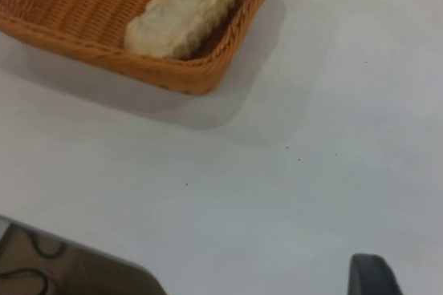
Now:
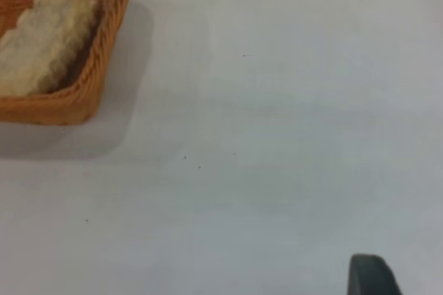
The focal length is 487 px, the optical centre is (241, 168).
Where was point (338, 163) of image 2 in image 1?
[442, 187]
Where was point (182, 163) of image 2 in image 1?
[284, 153]
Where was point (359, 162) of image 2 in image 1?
out of view
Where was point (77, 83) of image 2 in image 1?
[210, 56]
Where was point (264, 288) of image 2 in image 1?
[339, 291]
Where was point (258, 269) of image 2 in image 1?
[336, 271]
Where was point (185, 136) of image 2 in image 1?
[293, 128]
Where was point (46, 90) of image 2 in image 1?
[180, 58]
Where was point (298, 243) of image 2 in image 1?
[383, 256]
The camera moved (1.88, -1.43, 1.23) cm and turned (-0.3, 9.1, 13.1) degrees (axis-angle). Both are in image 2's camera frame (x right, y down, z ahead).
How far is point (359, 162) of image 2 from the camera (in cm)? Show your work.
Same point in image 1: out of view, so can't triangulate
Depth ≈ 47.4 cm
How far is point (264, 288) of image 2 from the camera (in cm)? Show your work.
Same point in image 1: (339, 291)
Lens distortion: small
With the camera's turn undone = (339, 291) rotated by (0.3, -9.1, -13.1) degrees = (285, 269)
Shift in x = 285 − 264 = 21 px
Pixels from centre = 285 − 241 = 44 px
Depth = (focal length × move right − pixels from centre × move ahead) / shift = (487 × 1.88 − 44 × 1.23) / 21 = (915.56 − 54.12) / 21 = 861.44 / 21 = 41.0 cm
